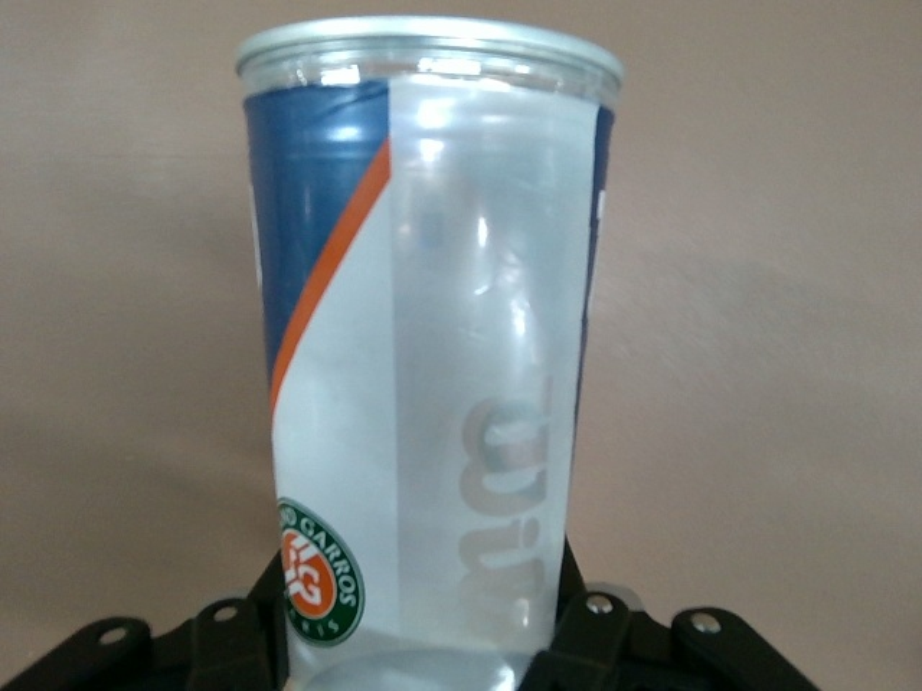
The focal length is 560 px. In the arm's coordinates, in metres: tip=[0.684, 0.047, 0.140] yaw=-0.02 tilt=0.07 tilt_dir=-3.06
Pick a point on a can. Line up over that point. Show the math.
Can: at (430, 150)
Going straight down, the gripper lands at: (427, 550)
Gap right in the image ≈ 0.010 m
Gap up in the image ≈ 0.100 m
Image right, in the arm's axes = (cos(yaw), sin(yaw)) = (cos(-0.02), sin(-0.02)) = (1.000, -0.020)
Image up, in the arm's axes = (-sin(yaw), cos(yaw)) = (0.020, 1.000)
Move = gap right · image right + gap up · image up = 0.010 · (1.000, -0.020) + 0.100 · (0.020, 1.000) = (0.012, 0.100) m
Target = tip + move = (0.684, 0.047) + (0.012, 0.100) = (0.696, 0.147) m
Distance to move = √(0.012² + 0.100²) = 0.101 m
Already lined up (within 0.02 m)? 0.101 ≥ 0.02, so no
